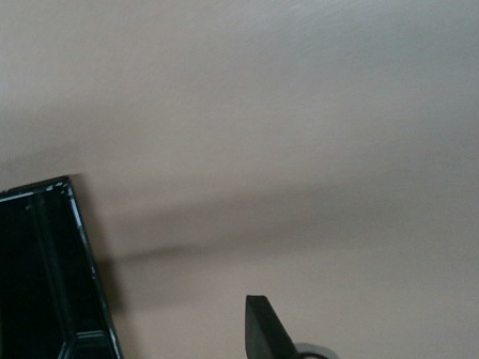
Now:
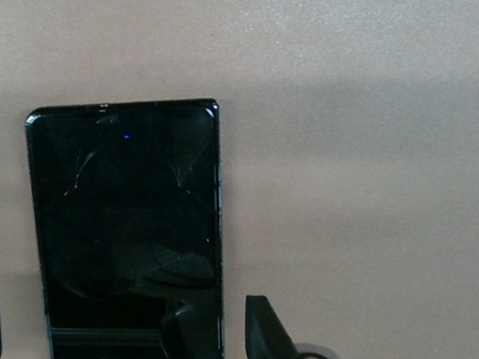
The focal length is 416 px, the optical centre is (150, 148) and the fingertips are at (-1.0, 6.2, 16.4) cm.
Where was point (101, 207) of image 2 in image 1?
[0, 272]
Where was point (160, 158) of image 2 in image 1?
[37, 229]
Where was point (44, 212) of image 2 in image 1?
out of view
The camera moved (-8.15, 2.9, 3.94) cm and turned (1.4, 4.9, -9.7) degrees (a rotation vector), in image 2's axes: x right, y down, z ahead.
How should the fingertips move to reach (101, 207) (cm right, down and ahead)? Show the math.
In image 1: (0, 272)
Lens distortion: small
Without the rotation = (0, 272) rotated by (-1.4, -4.9, 9.7) degrees = (-63, 257)
Disparity in x = -63 - 101 = -164 px
Pixels from centre = -63 - 150 = -213 px
Depth = (focal length · move right - pixels from centre · move ahead) / disparity = (416 · (-8.15) - (-213) · 3.94) / (-164) = (-3390.4 - (-839.22)) / (-164) = -2551.18 / (-164) = 15.6 cm
Right of the camera = (x - centre x) · depth / focal length = (101 - 150) · 15.6 / 416 = -1.8 cm
Down from the camera = (y - centre y) · depth / focal length = (207 - 148) · 15.6 / 416 = 2.2 cm
Offset = (right, down, depth) - fingertips = (-1.8, 2.2, 15.6) - (-1.0, 6.2, 16.4) = (-0.8, -4.0, -0.8) cm
Between the fingers? no
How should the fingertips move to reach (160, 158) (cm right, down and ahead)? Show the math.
In image 1: (37, 229)
Lens distortion: small
Without the rotation = (37, 229) rotated by (-1.4, -4.9, 9.7) degrees = (-16, 218)
Disparity in x = -16 - 160 = -176 px
Pixels from centre = -16 - 150 = -166 px
Depth = (focal length · move right - pixels from centre · move ahead) / disparity = (416 · (-8.15) - (-166) · 3.94) / (-176) = (-3390.4 - (-654.04)) / (-176) = -2736.36 / (-176) = 15.5 cm
Right of the camera = (x - centre x) · depth / focal length = (160 - 150) · 15.5 / 416 = 0.4 cm
Down from the camera = (y - centre y) · depth / focal length = (158 - 148) · 15.5 / 416 = 0.4 cm
Offset = (right, down, depth) - fingertips = (0.4, 0.4, 15.5) - (-1.0, 6.2, 16.4) = (1.4, -5.8, -0.9) cm
Between the fingers? no
